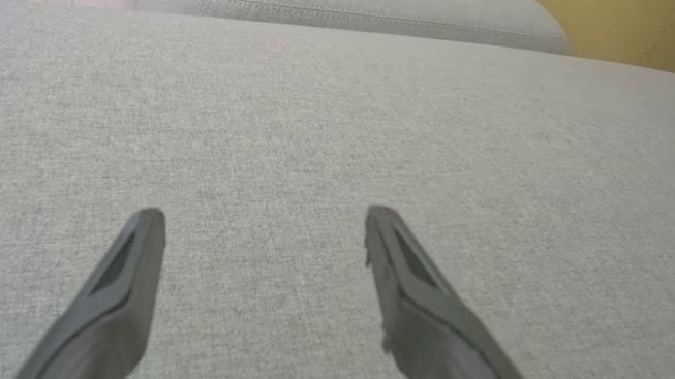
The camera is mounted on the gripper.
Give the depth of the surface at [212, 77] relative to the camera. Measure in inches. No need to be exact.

11

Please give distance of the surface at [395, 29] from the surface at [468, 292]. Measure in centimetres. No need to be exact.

46

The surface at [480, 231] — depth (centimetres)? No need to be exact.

23

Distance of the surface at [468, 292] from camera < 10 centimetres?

No.

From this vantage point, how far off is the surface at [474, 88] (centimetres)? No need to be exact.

36

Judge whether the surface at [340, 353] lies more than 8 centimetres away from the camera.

Yes.

